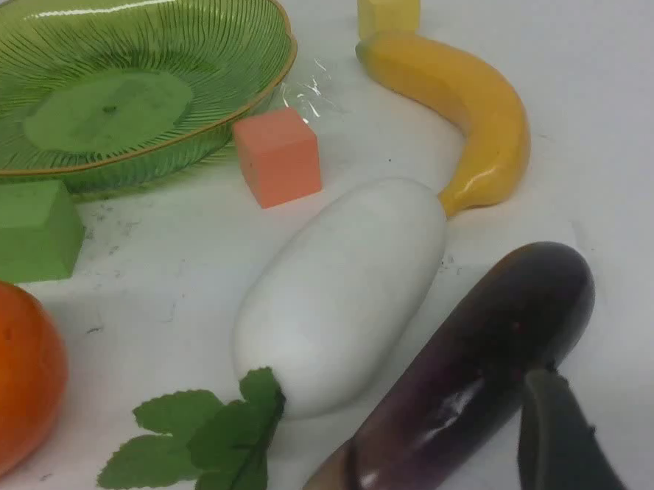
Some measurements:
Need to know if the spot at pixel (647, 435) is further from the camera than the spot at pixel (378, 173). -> nope
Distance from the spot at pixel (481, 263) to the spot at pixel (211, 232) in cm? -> approximately 14 centimetres
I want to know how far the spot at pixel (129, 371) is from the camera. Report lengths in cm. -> approximately 28 centimetres
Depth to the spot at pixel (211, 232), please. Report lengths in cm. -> approximately 34 centimetres
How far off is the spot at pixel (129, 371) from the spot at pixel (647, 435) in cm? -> approximately 21 centimetres
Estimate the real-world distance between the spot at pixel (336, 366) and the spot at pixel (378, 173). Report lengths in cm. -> approximately 17 centimetres
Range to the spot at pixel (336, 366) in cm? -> approximately 23 centimetres
